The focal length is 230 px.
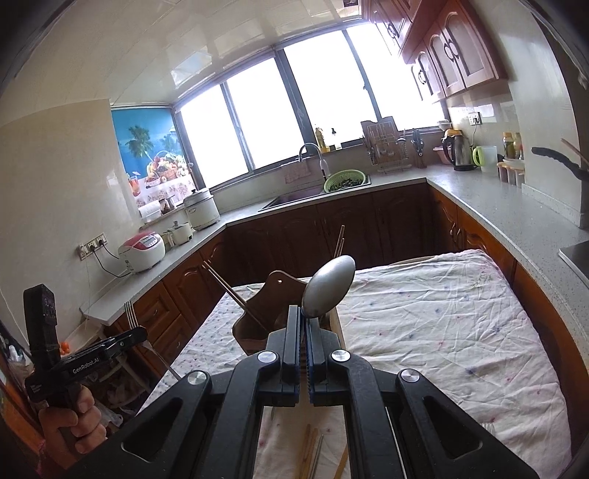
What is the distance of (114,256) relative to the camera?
1.210 meters

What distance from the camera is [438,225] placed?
3.548 feet

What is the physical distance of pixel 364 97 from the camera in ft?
5.255

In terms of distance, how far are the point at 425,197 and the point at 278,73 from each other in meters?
1.750

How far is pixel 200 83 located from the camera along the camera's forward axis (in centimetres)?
177.6

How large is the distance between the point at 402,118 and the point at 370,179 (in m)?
0.805

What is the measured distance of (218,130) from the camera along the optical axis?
2073 millimetres

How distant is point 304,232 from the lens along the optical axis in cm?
151.7

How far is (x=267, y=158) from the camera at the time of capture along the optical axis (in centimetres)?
212.2

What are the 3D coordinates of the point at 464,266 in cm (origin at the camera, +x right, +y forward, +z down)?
(39.6, 44.0, 3.3)

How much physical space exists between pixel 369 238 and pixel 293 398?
4.664ft

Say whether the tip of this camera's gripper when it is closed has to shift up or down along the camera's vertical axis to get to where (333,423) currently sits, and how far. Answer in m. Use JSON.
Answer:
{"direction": "down", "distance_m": 0.208}

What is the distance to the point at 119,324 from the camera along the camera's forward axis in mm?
765

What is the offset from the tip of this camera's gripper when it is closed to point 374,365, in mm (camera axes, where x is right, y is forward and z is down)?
(125, 200, 150)

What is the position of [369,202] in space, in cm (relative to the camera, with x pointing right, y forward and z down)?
(42.1, 130.3, -30.2)

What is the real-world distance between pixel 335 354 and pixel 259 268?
1711 millimetres

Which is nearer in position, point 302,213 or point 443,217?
point 443,217

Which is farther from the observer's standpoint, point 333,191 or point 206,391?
point 333,191

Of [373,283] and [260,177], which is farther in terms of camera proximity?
[260,177]

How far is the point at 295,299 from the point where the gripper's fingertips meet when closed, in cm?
21.1

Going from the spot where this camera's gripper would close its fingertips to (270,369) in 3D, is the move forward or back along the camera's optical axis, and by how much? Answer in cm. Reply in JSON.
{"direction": "back", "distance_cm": 5.4}

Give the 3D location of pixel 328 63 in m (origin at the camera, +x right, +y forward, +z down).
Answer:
(0.264, 1.521, -1.726)

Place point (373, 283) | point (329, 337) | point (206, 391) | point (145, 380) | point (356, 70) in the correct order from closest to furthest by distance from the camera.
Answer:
point (206, 391)
point (329, 337)
point (373, 283)
point (145, 380)
point (356, 70)

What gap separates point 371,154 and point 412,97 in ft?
2.592

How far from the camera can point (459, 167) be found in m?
1.064

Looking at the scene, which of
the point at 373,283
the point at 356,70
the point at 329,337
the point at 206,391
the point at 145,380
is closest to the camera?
the point at 206,391

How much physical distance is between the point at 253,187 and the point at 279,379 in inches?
84.98
